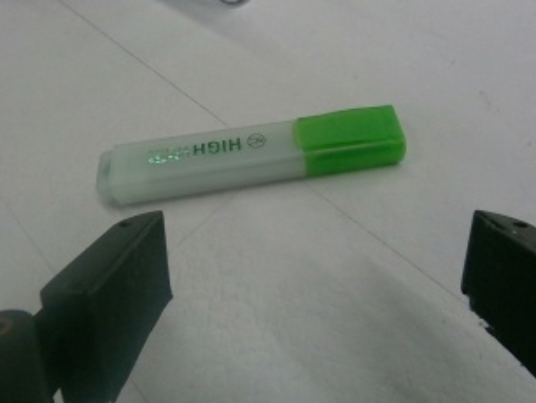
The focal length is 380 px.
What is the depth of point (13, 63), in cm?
20.9
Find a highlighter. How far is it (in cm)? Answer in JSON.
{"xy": [251, 158], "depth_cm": 14.7}
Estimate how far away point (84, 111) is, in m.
0.19
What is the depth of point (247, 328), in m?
0.13
